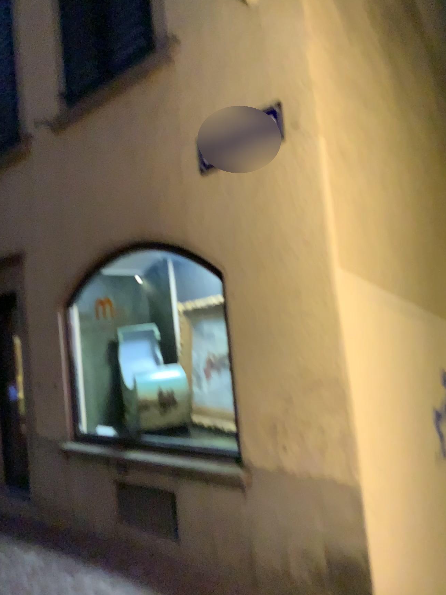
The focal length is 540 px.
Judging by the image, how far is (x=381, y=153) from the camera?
3646mm

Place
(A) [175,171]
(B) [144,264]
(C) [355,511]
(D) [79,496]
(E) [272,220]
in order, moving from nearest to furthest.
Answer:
(C) [355,511], (E) [272,220], (A) [175,171], (B) [144,264], (D) [79,496]

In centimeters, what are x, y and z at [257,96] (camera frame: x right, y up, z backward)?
(18, 107, -289)

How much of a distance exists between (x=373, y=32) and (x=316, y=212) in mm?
2038

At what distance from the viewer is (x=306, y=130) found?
2.68 meters

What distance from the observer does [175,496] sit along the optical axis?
11.5ft

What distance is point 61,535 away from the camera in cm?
402

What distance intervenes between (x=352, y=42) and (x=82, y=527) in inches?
156

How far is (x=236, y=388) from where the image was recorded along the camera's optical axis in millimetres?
3058

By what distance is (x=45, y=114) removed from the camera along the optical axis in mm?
4388

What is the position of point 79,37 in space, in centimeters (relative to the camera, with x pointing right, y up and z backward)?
(-106, 192, -399)

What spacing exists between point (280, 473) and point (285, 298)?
920 mm

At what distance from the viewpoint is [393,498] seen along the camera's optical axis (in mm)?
3123

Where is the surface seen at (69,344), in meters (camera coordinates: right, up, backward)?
(-1.27, -0.39, -4.49)

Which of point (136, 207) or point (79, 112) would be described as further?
point (79, 112)

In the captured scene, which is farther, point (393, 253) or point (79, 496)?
point (79, 496)

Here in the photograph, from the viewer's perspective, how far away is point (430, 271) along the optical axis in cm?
434

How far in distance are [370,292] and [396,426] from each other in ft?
2.68

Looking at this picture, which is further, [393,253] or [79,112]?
[79,112]

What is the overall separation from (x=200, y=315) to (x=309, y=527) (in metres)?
2.03

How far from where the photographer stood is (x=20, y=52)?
4.44 m

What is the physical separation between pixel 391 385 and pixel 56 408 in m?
2.77

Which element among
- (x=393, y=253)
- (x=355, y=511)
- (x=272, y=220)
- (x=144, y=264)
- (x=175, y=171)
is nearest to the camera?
(x=355, y=511)
